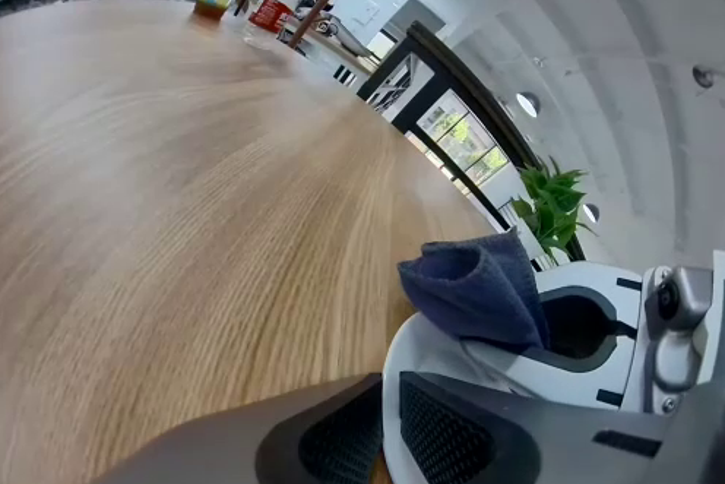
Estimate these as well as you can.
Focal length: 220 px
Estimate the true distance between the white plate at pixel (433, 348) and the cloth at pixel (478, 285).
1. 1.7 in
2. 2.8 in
2.
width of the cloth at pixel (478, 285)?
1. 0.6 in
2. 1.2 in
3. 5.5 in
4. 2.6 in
4.
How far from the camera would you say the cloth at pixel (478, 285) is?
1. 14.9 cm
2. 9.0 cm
2.
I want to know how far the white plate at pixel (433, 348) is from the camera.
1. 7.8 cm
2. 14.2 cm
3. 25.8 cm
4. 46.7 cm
2.
